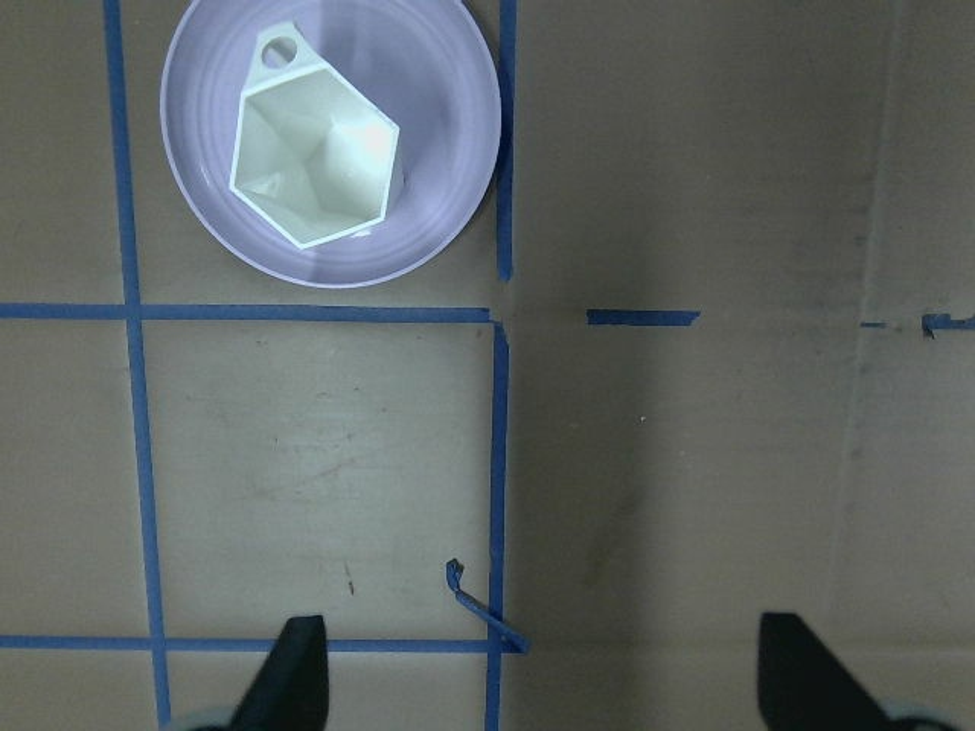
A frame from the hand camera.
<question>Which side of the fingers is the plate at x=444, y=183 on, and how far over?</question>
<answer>The off-center distance of the plate from the gripper centerline is 42 millimetres left.</answer>
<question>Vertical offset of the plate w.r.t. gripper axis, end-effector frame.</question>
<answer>In the gripper's frame, the plate sits relative to its pointing line, up or down, at 142 millimetres up.</answer>
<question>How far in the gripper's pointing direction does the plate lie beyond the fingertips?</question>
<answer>Along where the gripper points, the separation between its tips and the plate is 293 millimetres.</answer>
